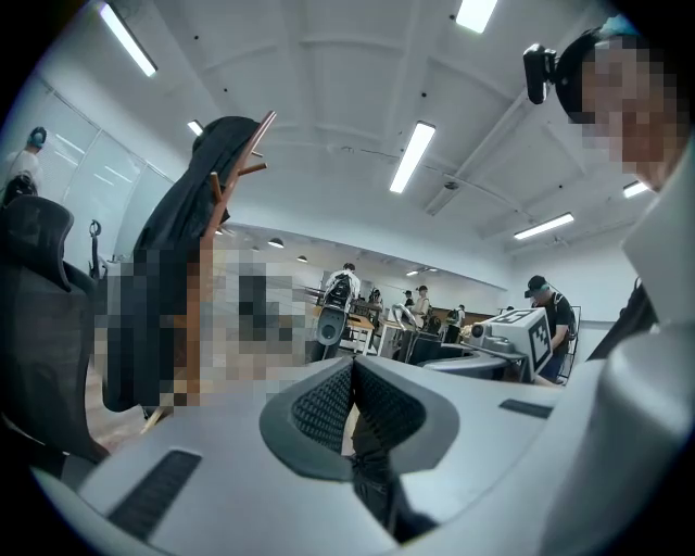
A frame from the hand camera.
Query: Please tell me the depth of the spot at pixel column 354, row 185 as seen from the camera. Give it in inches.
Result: 136.6 in
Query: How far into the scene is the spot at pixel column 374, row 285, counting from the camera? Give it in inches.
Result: 173.9 in
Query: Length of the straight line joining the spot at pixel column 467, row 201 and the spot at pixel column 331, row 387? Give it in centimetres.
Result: 416.0 cm
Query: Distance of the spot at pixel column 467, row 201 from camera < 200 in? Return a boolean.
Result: True
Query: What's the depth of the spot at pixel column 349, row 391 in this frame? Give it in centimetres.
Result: 9.4 cm
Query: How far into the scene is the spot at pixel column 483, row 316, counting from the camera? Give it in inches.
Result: 157.3 in
